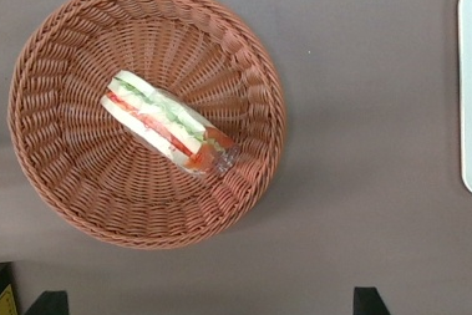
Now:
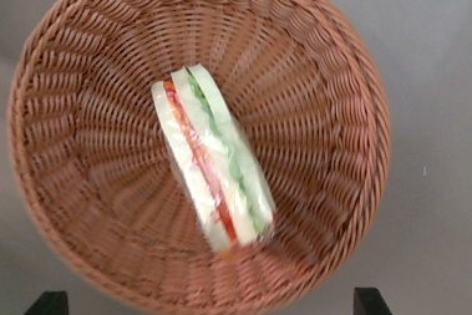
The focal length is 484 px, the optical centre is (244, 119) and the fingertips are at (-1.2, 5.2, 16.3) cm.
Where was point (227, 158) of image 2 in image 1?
[163, 112]
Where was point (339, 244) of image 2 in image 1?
[273, 128]
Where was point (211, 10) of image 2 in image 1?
[109, 33]
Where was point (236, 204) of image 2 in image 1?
[181, 134]
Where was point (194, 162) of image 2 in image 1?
[146, 127]
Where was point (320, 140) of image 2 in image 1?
[228, 72]
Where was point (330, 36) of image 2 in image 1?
[185, 4]
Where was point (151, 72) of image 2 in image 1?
[96, 94]
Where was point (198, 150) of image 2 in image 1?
[145, 119]
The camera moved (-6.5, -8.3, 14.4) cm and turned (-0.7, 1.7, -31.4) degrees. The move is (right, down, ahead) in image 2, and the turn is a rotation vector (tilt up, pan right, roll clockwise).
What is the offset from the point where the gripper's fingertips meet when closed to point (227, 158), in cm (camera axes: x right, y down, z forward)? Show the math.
Same point in image 1: (163, 112)
Lens distortion: small
Corrected for the turn = (163, 112) rotated by (0.7, -1.7, 31.4) degrees = (166, 61)
Parallax in y = 61 - 158 = -97 px
Pixels from centre = 61 - 119 = -58 px
Depth = (focal length · move down - pixels from centre · move ahead) / parallax = (484 · (-8.3) - (-58) · 14.4) / (-97) = (-4017.2 - (-835.2)) / (-97) = -3182 / (-97) = 32.8 cm
Right of the camera = (x - centre x) · depth / focal length = (227 - 244) · 32.8 / 484 = -1.2 cm
Down from the camera = (y - centre y) · depth / focal length = (158 - 119) · 32.8 / 484 = 2.6 cm
Offset = (right, down, depth) - fingertips = (-1.2, 2.6, 32.8) - (-1.2, 5.2, 16.3) = (0.0, -2.6, 16.5) cm
Between the fingers? no
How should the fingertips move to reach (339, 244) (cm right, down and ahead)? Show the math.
Same point in image 1: (273, 128)
Lens distortion: small
Corrected for the turn = (273, 128) rotated by (0.7, -1.7, 31.4) degrees = (252, 132)
Parallax in y = 132 - 244 = -112 px
Pixels from centre = 132 - 119 = 13 px
Depth = (focal length · move down - pixels from centre · move ahead) / parallax = (484 · (-8.3) - 13 · 14.4) / (-112) = (-4017.2 - 187.2) / (-112) = -4204.4 / (-112) = 37.5 cm
Right of the camera = (x - centre x) · depth / focal length = (339 - 244) · 37.5 / 484 = 7.4 cm
Down from the camera = (y - centre y) · depth / focal length = (244 - 119) · 37.5 / 484 = 9.7 cm
Offset = (right, down, depth) - fingertips = (7.4, 9.7, 37.5) - (-1.2, 5.2, 16.3) = (8.6, 4.5, 21.2) cm
Between the fingers? no
